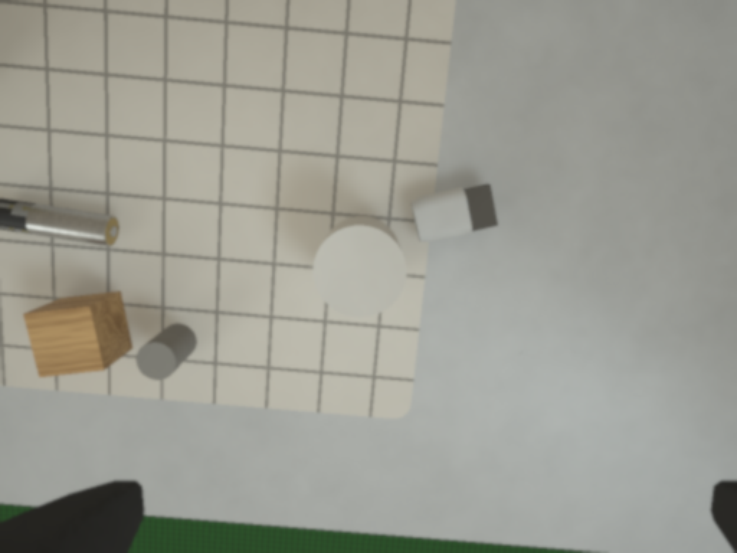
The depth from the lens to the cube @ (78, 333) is 29.5cm.
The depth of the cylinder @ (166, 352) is 29.7cm.
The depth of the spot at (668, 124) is 30.7cm.
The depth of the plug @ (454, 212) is 30.0cm.
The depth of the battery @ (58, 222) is 30.2cm.
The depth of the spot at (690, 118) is 30.7cm.
